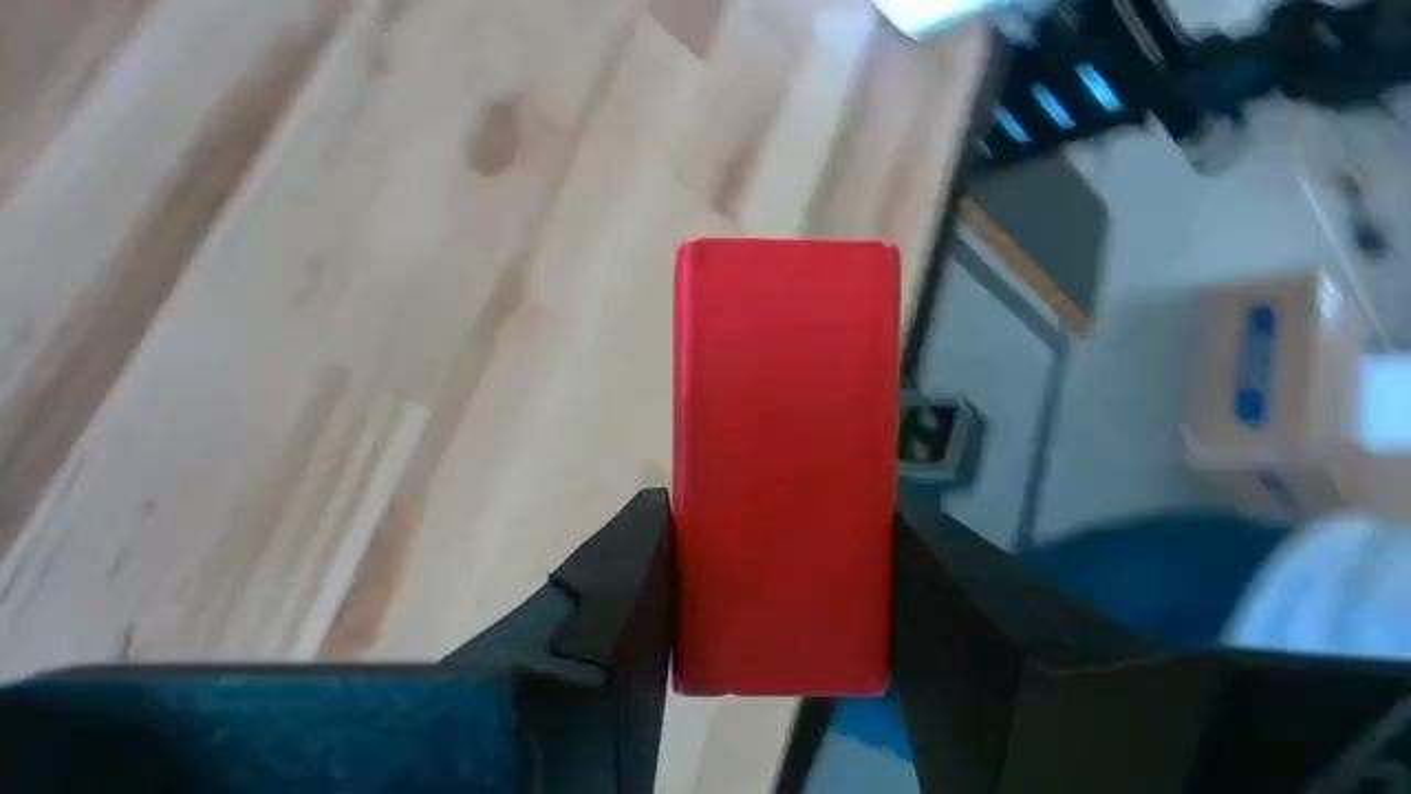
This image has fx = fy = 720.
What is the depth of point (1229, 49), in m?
0.612
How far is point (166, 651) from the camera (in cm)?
22.0
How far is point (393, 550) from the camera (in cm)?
25.9
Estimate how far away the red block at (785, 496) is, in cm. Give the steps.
Real size ~ 5.9 cm
Edge pixels: (785, 241), (785, 693)
Apparent size = 693 - 241 = 452 px
Distance from the camera = focal length * real size / apparent size = 720 * 5.9 / 452 = 9.4 cm
